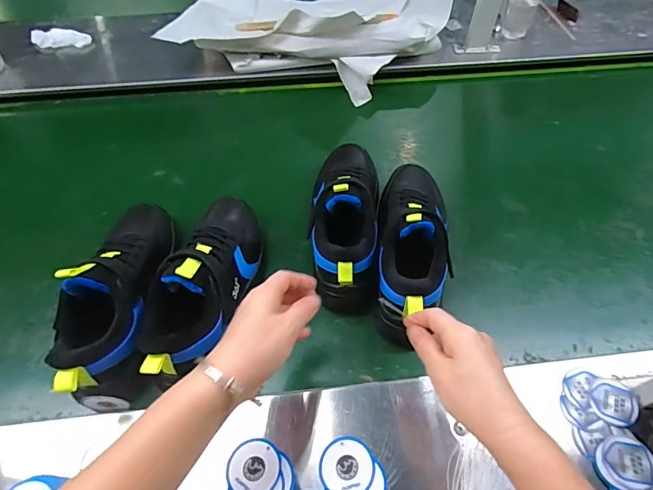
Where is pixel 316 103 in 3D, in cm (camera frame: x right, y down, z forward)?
(-1.7, -26.0, 77.0)

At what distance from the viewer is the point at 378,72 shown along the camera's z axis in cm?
73.0

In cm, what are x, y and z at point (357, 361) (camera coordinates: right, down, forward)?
(3.9, 14.1, 51.6)

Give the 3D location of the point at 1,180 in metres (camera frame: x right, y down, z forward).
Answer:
(-0.493, -0.099, 0.664)

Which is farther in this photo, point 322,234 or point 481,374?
point 322,234

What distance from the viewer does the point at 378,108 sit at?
0.756 m

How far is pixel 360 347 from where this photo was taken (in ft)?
1.717

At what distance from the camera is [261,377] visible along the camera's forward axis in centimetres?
33.4

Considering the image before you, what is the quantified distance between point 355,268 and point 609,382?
30.7cm

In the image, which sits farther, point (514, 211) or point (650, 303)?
point (514, 211)

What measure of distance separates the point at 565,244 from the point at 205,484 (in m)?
0.570

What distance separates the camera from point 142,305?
482 millimetres

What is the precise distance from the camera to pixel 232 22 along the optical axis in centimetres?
78.7

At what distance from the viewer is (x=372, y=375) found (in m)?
0.503

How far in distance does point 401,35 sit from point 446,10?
13.1 cm

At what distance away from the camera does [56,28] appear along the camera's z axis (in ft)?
2.669

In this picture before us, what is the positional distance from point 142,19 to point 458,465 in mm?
943

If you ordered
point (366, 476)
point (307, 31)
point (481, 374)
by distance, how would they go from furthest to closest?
1. point (307, 31)
2. point (366, 476)
3. point (481, 374)

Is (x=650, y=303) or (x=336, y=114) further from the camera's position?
(x=336, y=114)

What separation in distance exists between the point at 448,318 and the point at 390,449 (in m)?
0.168

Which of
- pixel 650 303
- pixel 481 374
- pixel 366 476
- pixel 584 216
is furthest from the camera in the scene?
pixel 584 216

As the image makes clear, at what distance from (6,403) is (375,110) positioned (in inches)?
26.36

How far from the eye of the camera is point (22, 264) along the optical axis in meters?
0.591
